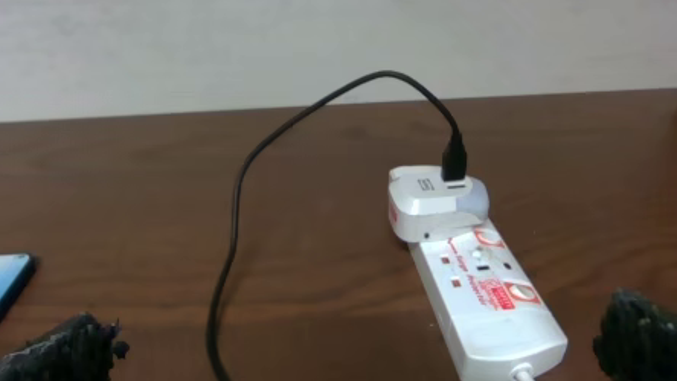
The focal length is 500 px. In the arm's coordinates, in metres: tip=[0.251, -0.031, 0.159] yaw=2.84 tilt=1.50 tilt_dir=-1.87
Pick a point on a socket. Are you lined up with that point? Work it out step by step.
Socket: at (479, 284)
Spot straight below the gripper: below the picture
Offset right in the picture: about 0.087 m
Offset up in the picture: about 0.169 m
Picture right, in the arm's axes = (cos(yaw), sin(yaw)) = (cos(2.84), sin(2.84)) = (-0.955, 0.297)
Picture up, in the arm's axes = (-sin(yaw), cos(yaw)) = (-0.297, -0.955)
Move = offset right * picture right + offset up * picture up = 0.087 * (-0.955, 0.297) + 0.169 * (-0.297, -0.955) = (-0.133, -0.136) m
Target = tip + move = (0.251, -0.031) + (-0.133, -0.136) = (0.118, -0.167) m
Length of the move = sqrt((-0.133)^2 + (-0.136)^2) = 0.190 m
Lined up (within 0.02 m)? 0.190 >= 0.02, so no
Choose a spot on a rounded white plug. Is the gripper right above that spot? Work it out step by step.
Rounded white plug: at (432, 195)
Spot straight below the gripper: below the picture
Offset right in the picture: about 0.063 m
Offset up in the picture: about 0.219 m
Picture right, in the arm's axes = (cos(yaw), sin(yaw)) = (cos(2.84), sin(2.84)) = (-0.955, 0.297)
Picture up, in the arm's axes = (-sin(yaw), cos(yaw)) = (-0.297, -0.955)
Move = offset right * picture right + offset up * picture up = 0.063 * (-0.955, 0.297) + 0.219 * (-0.297, -0.955) = (-0.125, -0.190) m
Target = tip + move = (0.251, -0.031) + (-0.125, -0.190) = (0.126, -0.221) m
Length of the move = sqrt((-0.125)^2 + (-0.190)^2) = 0.227 m
Lined up (within 0.02 m)? 0.227 >= 0.02, so no
